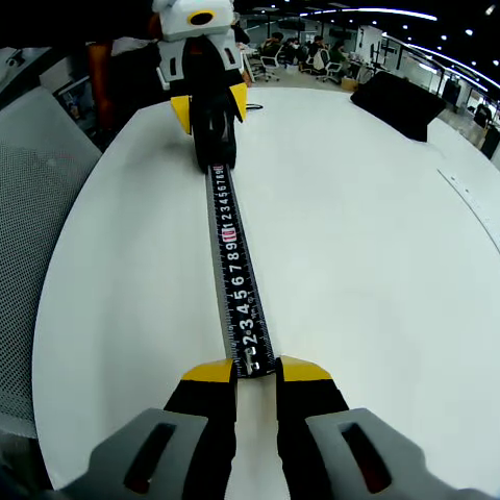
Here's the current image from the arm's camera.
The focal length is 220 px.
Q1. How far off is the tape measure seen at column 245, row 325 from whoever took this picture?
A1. Roughly 5.1 inches.

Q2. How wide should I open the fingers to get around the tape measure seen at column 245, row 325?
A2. Roughly 0.9 inches.

